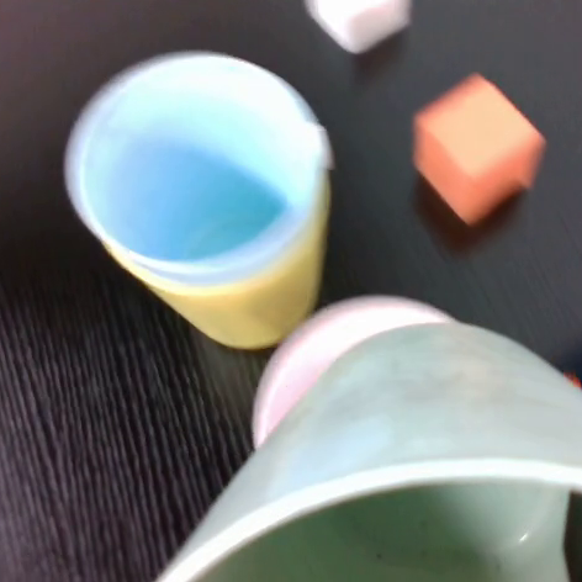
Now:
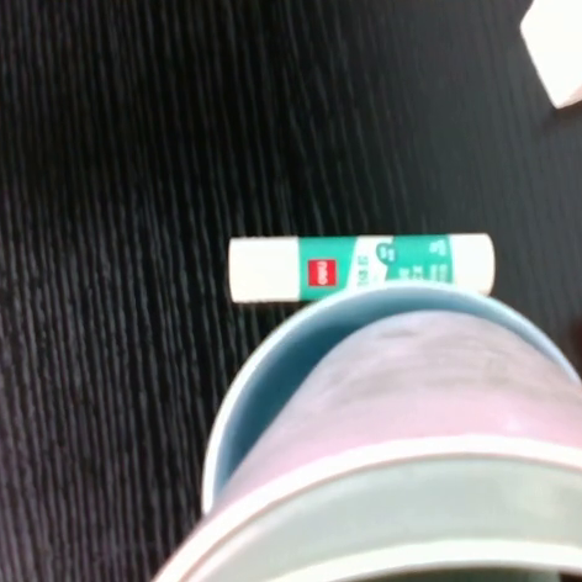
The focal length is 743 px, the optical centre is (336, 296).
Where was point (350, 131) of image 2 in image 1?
hidden
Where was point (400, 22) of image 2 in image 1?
[238, 47]
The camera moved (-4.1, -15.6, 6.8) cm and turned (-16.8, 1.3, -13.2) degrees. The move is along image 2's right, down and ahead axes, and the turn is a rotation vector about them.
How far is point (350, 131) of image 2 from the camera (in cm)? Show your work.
Same point in image 1: hidden, so can't triangulate
Depth by eye ~ 27.8 cm
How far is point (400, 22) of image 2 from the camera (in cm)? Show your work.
Same point in image 1: (238, 47)
Lens distortion: small
Without the rotation = (238, 47) rotated by (16.8, -1.3, 13.2) degrees = (301, -252)
Disparity in y = -252 - 22 = -274 px
Pixels from centre = -252 - 296 = -548 px
Depth = (focal length * move down - pixels from centre * move ahead) / disparity = (743 * (-15.6) - (-548) * 6.8) / (-274) = (-11590.8 - (-3726.4)) / (-274) = -7864.4 / (-274) = 28.7 cm
